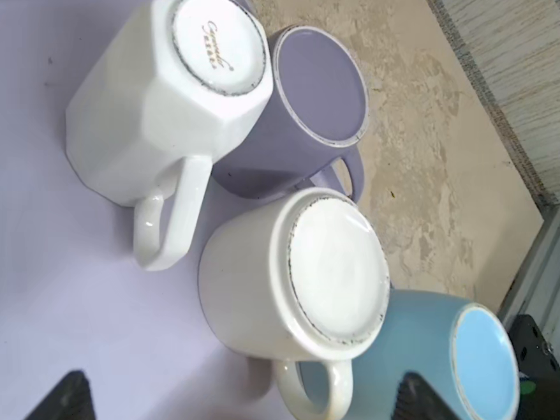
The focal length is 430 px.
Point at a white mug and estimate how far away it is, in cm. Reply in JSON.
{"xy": [295, 283], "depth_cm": 20.3}
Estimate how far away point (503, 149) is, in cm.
53.3
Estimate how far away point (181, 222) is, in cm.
20.2
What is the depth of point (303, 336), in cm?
20.2
